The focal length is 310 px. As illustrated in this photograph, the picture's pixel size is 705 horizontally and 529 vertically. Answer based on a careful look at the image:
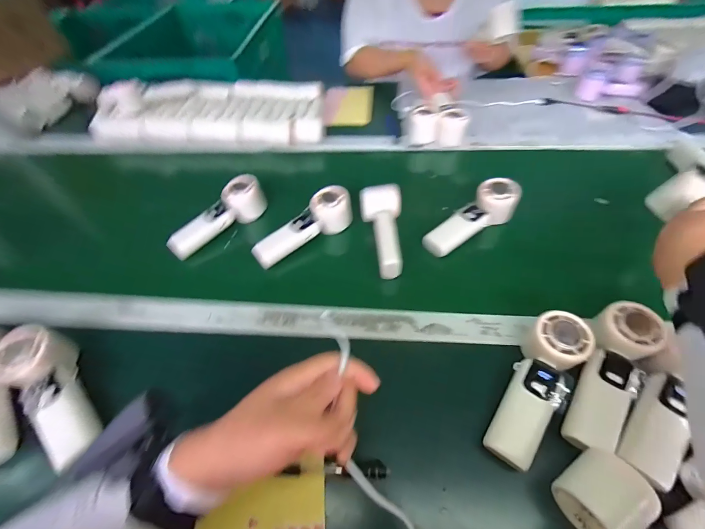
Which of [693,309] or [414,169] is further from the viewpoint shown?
[414,169]

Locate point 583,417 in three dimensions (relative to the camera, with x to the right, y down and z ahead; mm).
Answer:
(230, 152, 312)

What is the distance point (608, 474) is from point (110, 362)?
539mm

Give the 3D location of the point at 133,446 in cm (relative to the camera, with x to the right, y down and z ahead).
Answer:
(-15.5, 12.9, 22.2)

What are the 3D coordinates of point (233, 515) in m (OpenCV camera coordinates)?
(-0.111, 0.236, 0.293)

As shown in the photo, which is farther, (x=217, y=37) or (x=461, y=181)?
(x=217, y=37)

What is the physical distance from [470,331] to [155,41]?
4.904 feet

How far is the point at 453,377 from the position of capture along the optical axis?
56.3 cm

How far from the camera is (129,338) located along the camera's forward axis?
15.61 inches

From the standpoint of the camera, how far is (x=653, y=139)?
607 millimetres

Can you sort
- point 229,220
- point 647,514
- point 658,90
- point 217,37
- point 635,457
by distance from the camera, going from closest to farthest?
point 647,514, point 635,457, point 229,220, point 658,90, point 217,37

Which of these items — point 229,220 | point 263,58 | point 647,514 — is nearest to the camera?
point 647,514

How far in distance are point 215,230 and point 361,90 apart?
0.50 metres

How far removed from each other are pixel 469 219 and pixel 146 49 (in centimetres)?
136.0

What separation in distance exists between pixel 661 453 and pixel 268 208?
1.991 ft

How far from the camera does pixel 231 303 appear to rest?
17.57 inches

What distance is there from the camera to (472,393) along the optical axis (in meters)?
0.55

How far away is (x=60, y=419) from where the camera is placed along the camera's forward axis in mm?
355

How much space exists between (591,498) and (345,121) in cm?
72.9

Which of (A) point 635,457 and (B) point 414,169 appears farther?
(B) point 414,169

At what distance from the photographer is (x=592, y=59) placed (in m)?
0.82

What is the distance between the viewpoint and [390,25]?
32.04 inches

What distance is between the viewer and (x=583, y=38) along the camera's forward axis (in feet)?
2.92
